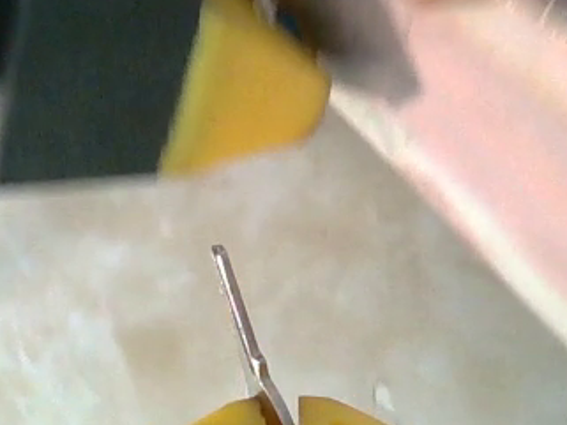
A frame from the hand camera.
Q: Find the depth of the spot at pixel (x=71, y=39). I need it in cm.
A: 12.0
Q: Which is more close to camera, the spot at pixel (x=129, y=212) or the spot at pixel (x=156, y=90)?
A: spot at pixel (x=156, y=90)
Q: Find the distance between the spot at pixel (x=122, y=113) and the spot at pixel (x=129, y=212). I need it in cm.
A: 12.9
Q: What's the length of the vector from the spot at pixel (x=348, y=270) to the spot at pixel (x=71, y=39)? I need it in cm.
A: 12.0
Q: Tell me the distance from the camera to the spot at pixel (x=122, y=113). I need it in cm.
A: 12.8
Q: How far does the camera sit from the spot at pixel (x=92, y=119)? I need it in cm.
A: 12.7
Q: Quick one: depth of the spot at pixel (x=348, y=270)? I need it in cm.
A: 21.4
